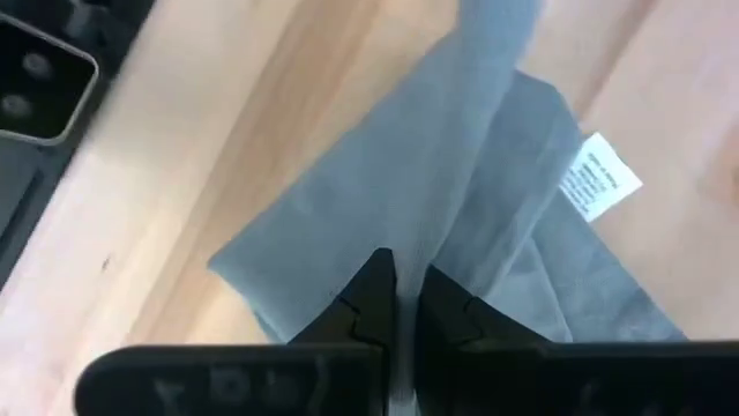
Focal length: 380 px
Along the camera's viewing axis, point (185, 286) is 17.1 centimeters out.
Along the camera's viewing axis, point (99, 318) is 17.5 centimeters out.
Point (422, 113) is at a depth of 14.7 centimeters.
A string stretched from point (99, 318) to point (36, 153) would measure 8.2 centimeters.
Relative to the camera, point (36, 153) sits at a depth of 17.3 centimeters.
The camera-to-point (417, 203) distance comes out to 14.4 centimeters.
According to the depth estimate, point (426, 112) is 14.7 centimeters from the camera.
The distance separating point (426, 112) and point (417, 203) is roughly 3.6 centimeters.
